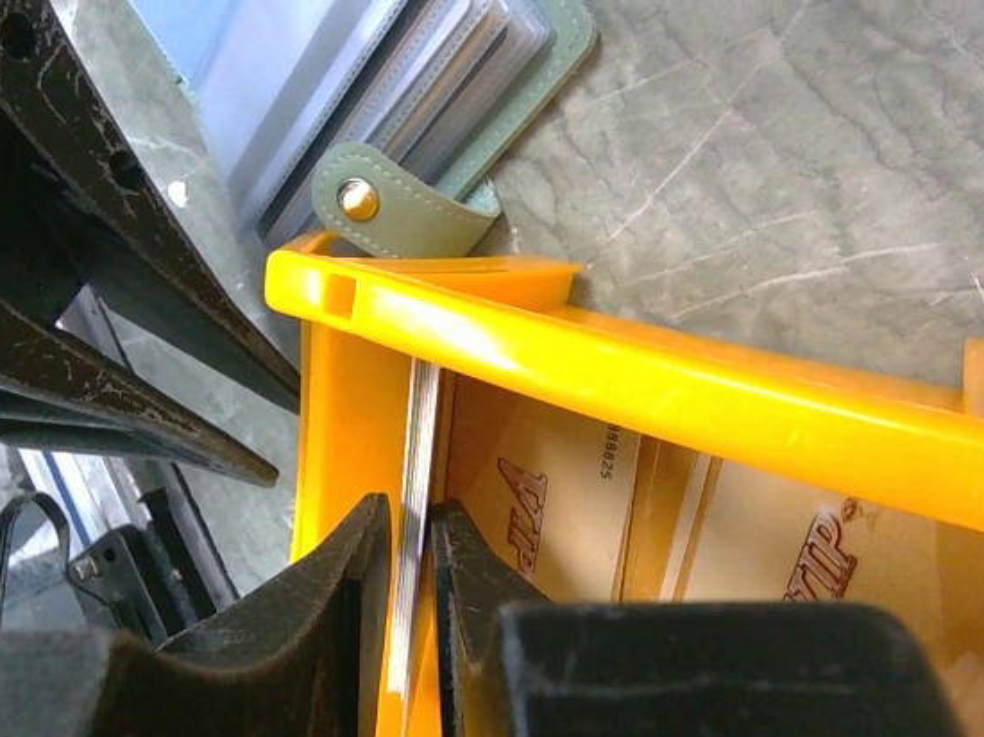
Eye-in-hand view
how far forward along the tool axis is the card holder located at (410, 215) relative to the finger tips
5.6 cm
